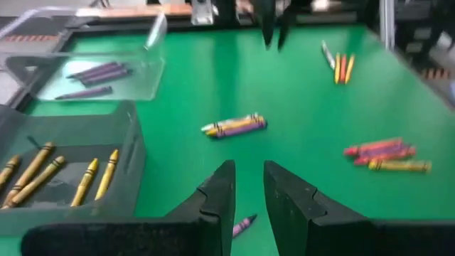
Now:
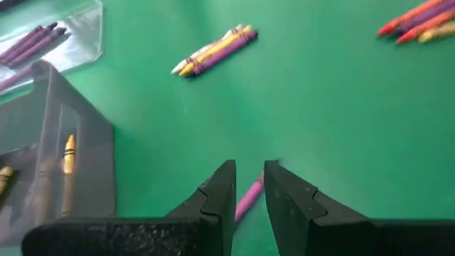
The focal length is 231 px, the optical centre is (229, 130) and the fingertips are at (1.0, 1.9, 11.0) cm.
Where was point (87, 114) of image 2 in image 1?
[135, 139]
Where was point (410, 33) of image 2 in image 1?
[363, 159]
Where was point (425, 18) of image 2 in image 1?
[375, 153]
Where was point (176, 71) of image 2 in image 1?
[204, 130]
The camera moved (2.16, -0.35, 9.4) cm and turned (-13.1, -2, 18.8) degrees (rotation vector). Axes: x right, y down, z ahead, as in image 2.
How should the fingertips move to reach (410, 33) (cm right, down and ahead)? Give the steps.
Same point in image 1: (363, 159)
Lens distortion: small
With the camera's turn undone = (363, 159) rotated by (13.1, 2, -18.8) degrees = (370, 59)
Parallax in x = 370 − 410 = -40 px
Pixels from centre = 370 − 229 = 141 px
Depth = (focal length × move right − pixels from centre × move ahead) / parallax = (231 × 2.16 − 141 × 9.4) / (-40) = (498.96 − 1325.4) / (-40) = -826.44 / (-40) = 20.7 cm
Right of the camera ≈ 16.4 cm
Down from the camera ≈ -8.8 cm
From the fingertips = (right, down, depth) − fingertips = (16.4, -8.8, 20.7) − (1.0, 1.9, 11.0) = (15.4, -10.7, 9.7) cm
Between the fingers? no
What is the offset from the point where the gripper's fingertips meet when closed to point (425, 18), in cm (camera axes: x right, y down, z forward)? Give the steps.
Same point in image 1: (375, 153)
Lens distortion: small
With the camera's turn undone = (375, 153) rotated by (13.1, 2, -18.8) degrees = (381, 48)
Parallax in x = 381 − 425 = -44 px
Pixels from centre = 381 − 229 = 152 px
Depth = (focal length × move right − pixels from centre × move ahead) / parallax = (231 × 2.16 − 152 × 9.4) / (-44) = (498.96 − 1428.8) / (-44) = -929.84 / (-44) = 21.1 cm
Right of the camera ≈ 18.1 cm
Down from the camera ≈ -10.3 cm
From the fingertips = (right, down, depth) − fingertips = (18.1, -10.3, 21.1) − (1.0, 1.9, 11.0) = (17.1, -12.2, 10.1) cm
Between the fingers? no
